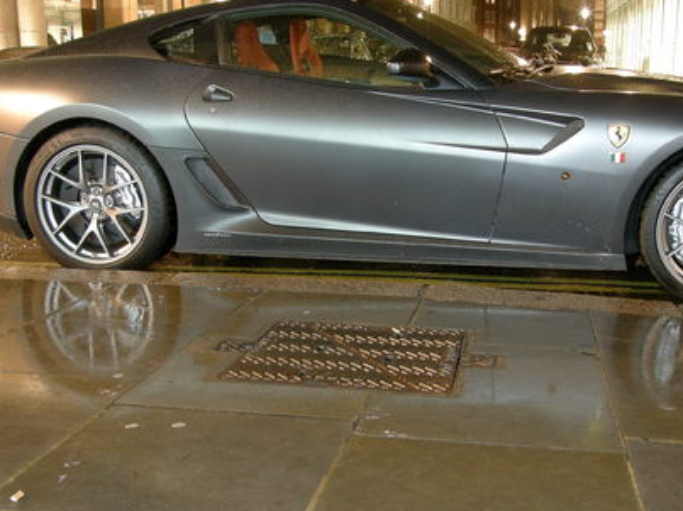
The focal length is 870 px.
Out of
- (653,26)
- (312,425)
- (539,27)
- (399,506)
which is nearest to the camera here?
(399,506)

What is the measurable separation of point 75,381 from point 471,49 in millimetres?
2631

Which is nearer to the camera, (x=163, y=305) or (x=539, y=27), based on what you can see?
(x=163, y=305)

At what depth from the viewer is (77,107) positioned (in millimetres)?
4606

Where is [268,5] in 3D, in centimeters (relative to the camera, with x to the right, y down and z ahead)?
(-38, -130, 453)

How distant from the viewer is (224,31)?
4.58 m

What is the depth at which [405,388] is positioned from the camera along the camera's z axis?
3.13m

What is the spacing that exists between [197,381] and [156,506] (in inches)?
35.7

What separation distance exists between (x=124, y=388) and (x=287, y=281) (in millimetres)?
1500

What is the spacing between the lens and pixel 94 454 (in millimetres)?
2694

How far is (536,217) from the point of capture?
4.04 meters

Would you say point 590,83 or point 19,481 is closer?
point 19,481

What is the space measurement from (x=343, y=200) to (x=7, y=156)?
190 cm

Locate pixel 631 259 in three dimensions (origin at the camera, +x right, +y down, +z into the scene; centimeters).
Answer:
(151, 2, 444)

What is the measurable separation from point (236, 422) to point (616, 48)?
41145 millimetres

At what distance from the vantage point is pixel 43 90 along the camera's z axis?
469cm

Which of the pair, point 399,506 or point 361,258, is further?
point 361,258

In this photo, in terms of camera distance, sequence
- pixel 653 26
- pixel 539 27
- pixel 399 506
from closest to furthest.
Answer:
pixel 399 506 < pixel 539 27 < pixel 653 26

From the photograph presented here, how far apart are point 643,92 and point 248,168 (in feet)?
6.47

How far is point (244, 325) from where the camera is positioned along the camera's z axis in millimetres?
3874

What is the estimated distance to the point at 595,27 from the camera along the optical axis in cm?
5892

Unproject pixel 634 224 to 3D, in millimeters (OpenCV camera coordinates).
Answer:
(1405, -150, 4089)

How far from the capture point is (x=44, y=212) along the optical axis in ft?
15.8
